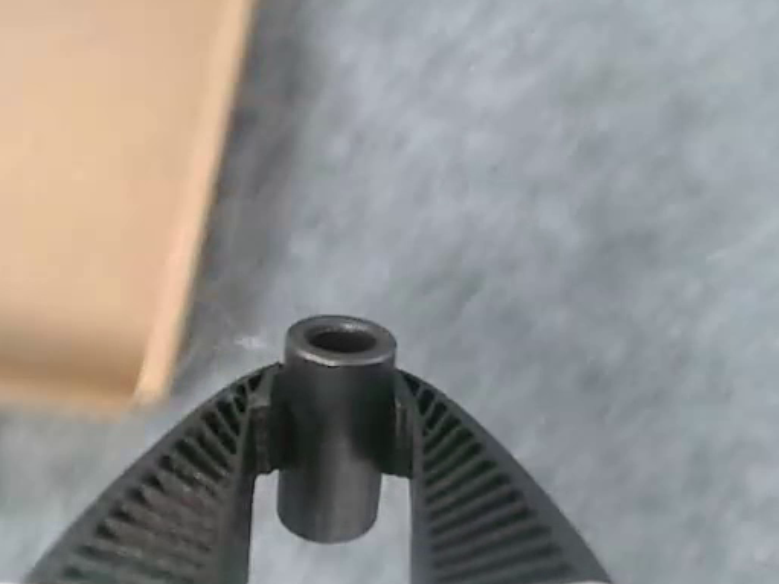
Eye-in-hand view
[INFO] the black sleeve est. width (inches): 0.9
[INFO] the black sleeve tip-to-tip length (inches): 1.5
